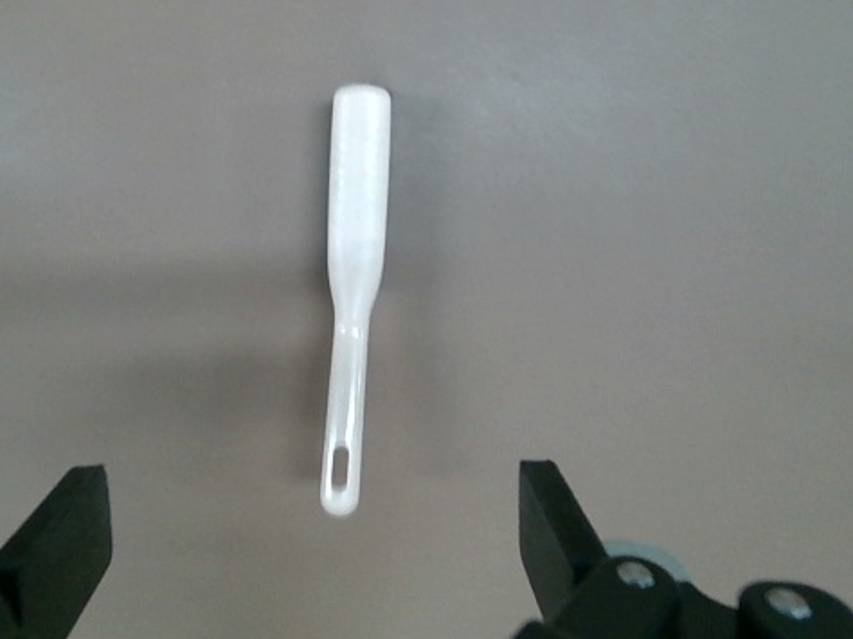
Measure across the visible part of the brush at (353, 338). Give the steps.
True size ≈ 27.6 cm
Endpoints: (348, 516), (362, 86)
Apparent size = √((362 − 348)² + (516 − 86)²) = 430 px
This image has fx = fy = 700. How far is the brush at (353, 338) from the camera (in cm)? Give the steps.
Distance = focal length × true size ÷ apparent size = 700 × 27.6 ÷ 430 = 44.9 cm
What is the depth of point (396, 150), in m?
0.51
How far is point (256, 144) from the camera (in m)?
0.51
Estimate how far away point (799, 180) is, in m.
0.49
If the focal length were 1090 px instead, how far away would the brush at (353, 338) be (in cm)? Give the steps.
Distance = focal length × true size ÷ apparent size = 1090 × 27.6 ÷ 430 = 70.0 cm
